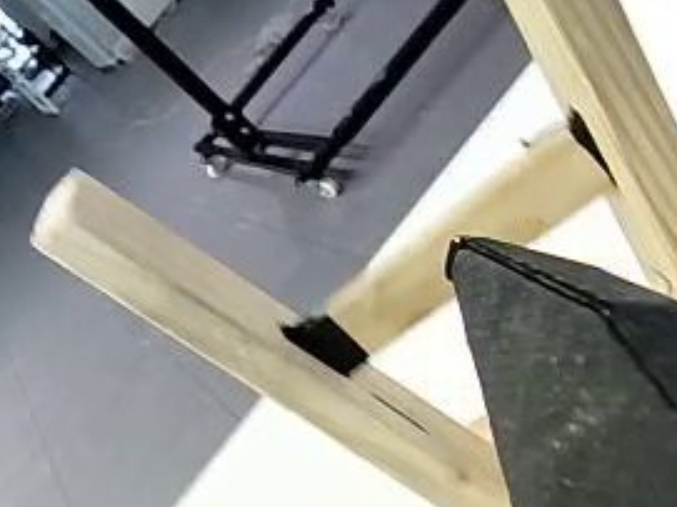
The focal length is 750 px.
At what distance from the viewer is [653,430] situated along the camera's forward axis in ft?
0.221

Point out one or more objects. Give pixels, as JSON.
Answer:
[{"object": "crossbar", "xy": [241, 328]}]

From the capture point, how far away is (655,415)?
0.067m

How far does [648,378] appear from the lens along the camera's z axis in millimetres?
68

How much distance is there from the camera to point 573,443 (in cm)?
7.9

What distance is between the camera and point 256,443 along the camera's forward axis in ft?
1.604

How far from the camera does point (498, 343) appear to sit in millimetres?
95

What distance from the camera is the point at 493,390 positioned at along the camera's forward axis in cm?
9.7
